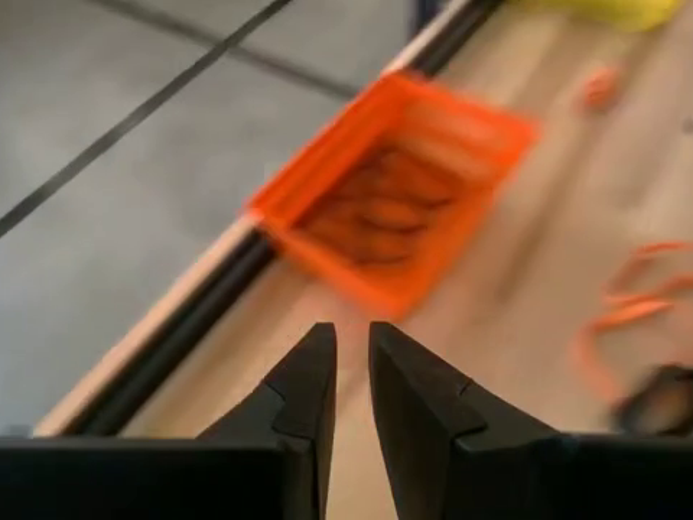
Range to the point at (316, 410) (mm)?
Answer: 64
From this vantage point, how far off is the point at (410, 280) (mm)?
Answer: 296
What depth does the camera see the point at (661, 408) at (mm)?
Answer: 251
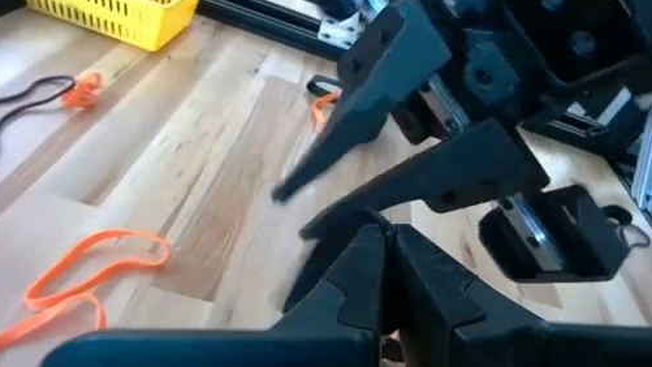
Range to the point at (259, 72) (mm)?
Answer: 468
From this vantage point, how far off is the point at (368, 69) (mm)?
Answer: 158
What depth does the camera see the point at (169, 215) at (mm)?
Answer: 292
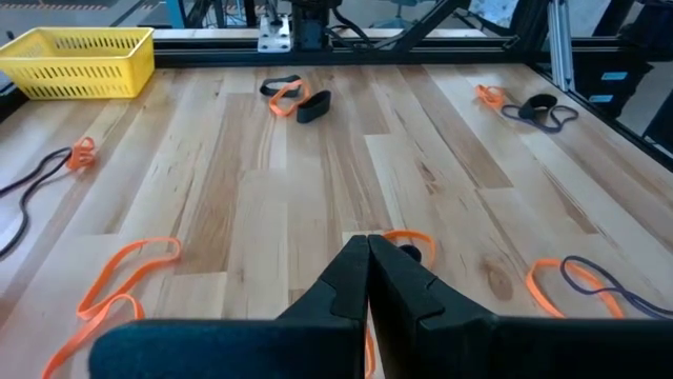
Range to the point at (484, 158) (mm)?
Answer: 364
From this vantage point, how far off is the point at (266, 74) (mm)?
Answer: 502
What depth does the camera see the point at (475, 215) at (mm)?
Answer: 300
